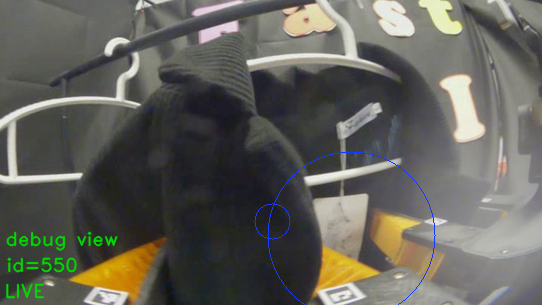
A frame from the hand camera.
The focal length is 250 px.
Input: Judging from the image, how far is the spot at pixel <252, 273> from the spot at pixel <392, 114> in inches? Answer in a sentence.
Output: The direct distance between the spot at pixel <252, 273> and the spot at pixel <392, 114> works out to 8.4 inches.
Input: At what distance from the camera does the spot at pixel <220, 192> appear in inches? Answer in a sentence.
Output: Looking through the camera, the spot at pixel <220, 192> is about 3.7 inches away.
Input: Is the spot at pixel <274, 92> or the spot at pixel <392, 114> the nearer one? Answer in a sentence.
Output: Depth-wise, of the spot at pixel <274, 92> and the spot at pixel <392, 114>, the nearer is the spot at pixel <274, 92>.
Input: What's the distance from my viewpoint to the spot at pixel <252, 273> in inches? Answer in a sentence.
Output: The spot at pixel <252, 273> appears at a camera distance of 3.6 inches.
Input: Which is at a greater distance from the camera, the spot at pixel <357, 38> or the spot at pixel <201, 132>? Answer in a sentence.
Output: From the camera's viewpoint, the farther of the spot at pixel <357, 38> and the spot at pixel <201, 132> is the spot at pixel <357, 38>.
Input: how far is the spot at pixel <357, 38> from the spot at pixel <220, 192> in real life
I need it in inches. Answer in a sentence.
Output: The real-world distance between the spot at pixel <220, 192> and the spot at pixel <357, 38> is approximately 42.1 inches.
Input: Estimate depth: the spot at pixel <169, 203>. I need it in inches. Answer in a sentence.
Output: The spot at pixel <169, 203> sits 3.8 inches from the camera.
